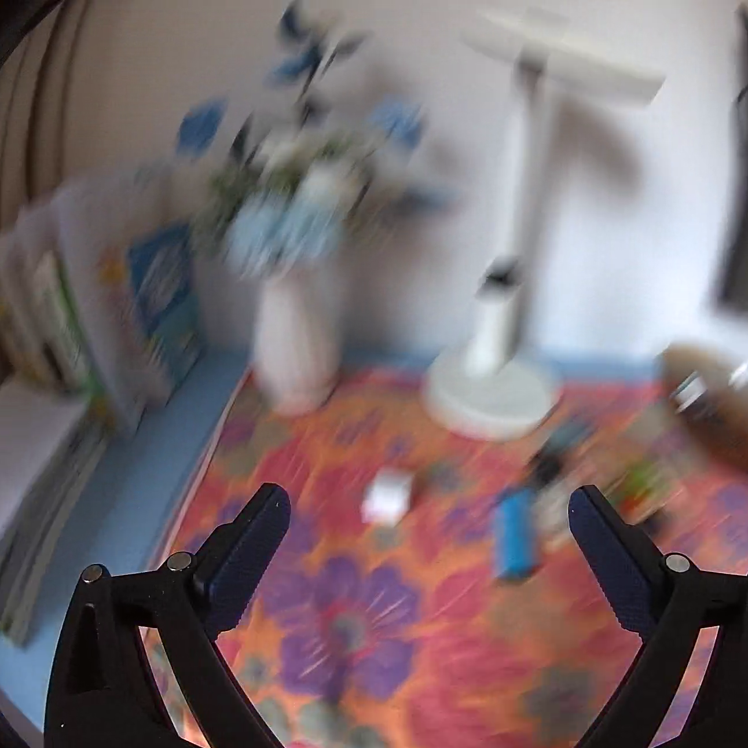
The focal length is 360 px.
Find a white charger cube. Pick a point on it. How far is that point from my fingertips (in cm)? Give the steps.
Where the fingertips would meet: at (425, 479), depth ~ 13.1 cm
White charger cube: at (387, 502), depth ~ 26.0 cm
Forward = object depth - fingertip depth = 26.0 - 13.1 = 12.9 cm
Right of the fingertips ~ -3.0 cm
Down from the fingertips ~ 5.3 cm
Total distance = sqrt(forward**2 + right**2 + down**2) = sqrt(12.9**2 + (-3.0)**2 + 5.3**2) = 14.3 cm
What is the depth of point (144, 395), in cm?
34.5
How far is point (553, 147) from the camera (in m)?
0.359
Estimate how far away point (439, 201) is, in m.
0.373
